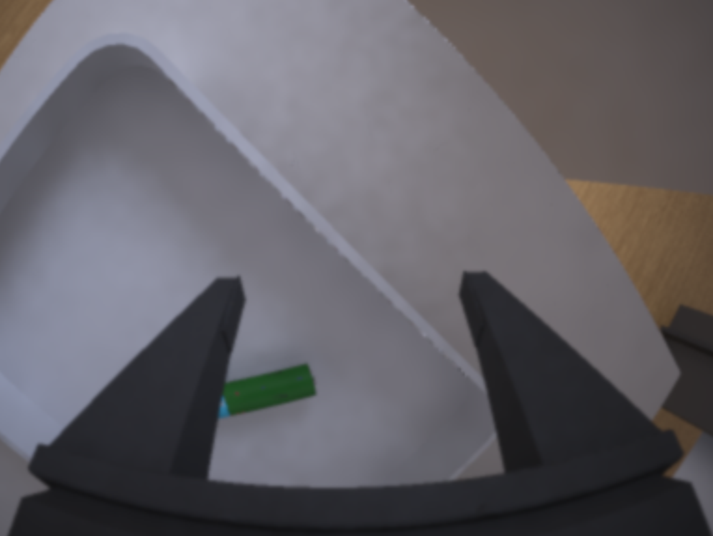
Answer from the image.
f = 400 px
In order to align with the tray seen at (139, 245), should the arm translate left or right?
Left
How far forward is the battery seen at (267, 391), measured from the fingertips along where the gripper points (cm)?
Approximately 4.0 cm
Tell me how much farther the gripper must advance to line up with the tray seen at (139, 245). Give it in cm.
Approximately 7.1 cm
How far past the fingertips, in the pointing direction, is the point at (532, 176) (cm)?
Approximately 14.2 cm
